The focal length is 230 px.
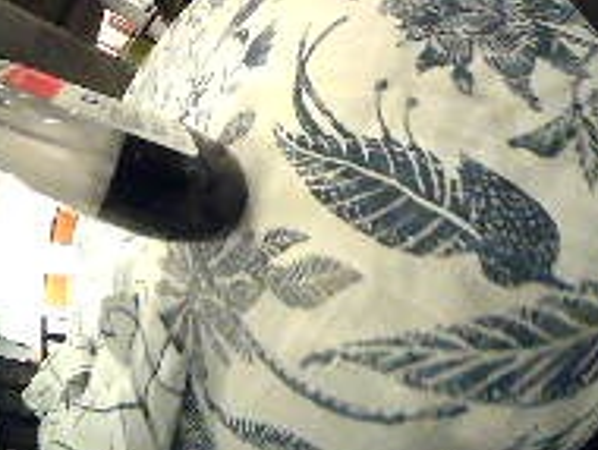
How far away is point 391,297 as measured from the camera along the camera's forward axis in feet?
0.22

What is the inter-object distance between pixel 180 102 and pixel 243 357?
21.0 centimetres

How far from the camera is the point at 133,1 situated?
1.96 meters

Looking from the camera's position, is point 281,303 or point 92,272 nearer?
point 281,303

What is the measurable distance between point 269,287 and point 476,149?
0.275 feet

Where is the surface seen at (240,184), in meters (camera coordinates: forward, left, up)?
(0.104, 0.026, 0.018)

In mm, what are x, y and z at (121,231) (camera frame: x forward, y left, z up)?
(216, 190, -17)

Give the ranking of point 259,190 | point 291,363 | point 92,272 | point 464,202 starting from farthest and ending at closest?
point 92,272 → point 259,190 → point 291,363 → point 464,202

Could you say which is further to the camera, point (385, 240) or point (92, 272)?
point (92, 272)

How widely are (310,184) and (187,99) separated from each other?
0.17 metres

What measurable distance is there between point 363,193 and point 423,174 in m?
0.02

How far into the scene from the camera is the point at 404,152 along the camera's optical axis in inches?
2.72

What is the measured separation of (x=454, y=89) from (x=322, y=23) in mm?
80

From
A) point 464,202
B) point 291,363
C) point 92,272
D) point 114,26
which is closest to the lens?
point 464,202

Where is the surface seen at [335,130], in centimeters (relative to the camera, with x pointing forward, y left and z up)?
(8.5, -1.4, 3.5)

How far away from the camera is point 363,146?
0.254 feet

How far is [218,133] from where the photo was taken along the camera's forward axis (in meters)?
0.13

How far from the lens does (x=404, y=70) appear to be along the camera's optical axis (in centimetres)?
6.9

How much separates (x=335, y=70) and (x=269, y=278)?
91mm

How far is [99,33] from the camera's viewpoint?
220.7 cm

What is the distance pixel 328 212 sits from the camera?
83 mm

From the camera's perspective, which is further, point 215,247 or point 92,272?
point 92,272

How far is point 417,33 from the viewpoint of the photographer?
6.6 cm
